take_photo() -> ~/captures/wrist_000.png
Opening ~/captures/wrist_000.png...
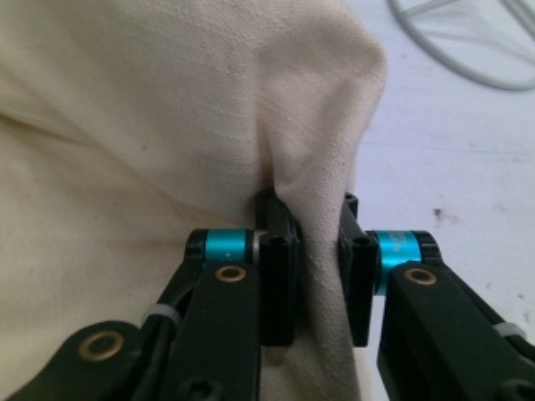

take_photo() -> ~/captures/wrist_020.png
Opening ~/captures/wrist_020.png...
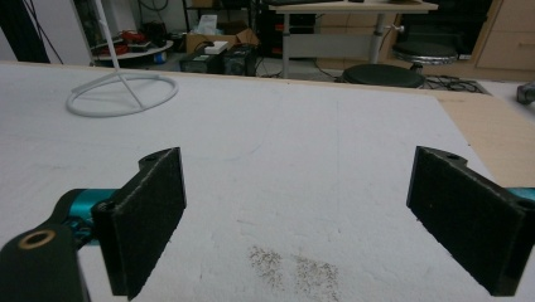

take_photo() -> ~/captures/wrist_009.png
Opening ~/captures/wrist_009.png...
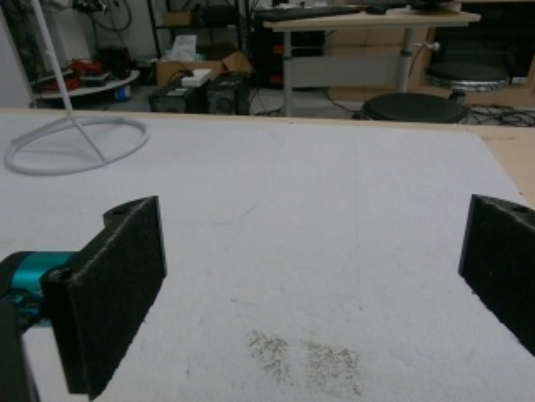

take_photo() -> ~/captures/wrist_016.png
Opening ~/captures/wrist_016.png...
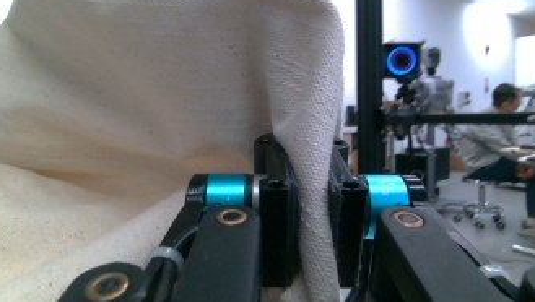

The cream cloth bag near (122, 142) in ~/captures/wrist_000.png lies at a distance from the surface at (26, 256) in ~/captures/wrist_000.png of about 5 centimetres.
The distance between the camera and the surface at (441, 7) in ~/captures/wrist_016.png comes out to 502 centimetres.
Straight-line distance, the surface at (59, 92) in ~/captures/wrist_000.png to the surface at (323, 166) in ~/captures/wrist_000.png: 11 centimetres.
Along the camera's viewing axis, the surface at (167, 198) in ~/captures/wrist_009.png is 28 centimetres out.
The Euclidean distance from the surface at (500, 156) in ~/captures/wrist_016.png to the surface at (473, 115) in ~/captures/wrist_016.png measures 211 centimetres.
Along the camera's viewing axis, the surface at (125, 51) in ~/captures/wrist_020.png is 256 centimetres out.
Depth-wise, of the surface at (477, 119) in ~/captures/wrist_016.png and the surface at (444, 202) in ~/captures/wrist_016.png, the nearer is the surface at (477, 119) in ~/captures/wrist_016.png.
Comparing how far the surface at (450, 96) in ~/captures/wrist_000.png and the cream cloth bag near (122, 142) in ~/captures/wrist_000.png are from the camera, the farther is the surface at (450, 96) in ~/captures/wrist_000.png.
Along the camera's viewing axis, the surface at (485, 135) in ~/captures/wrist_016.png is 288 centimetres out.
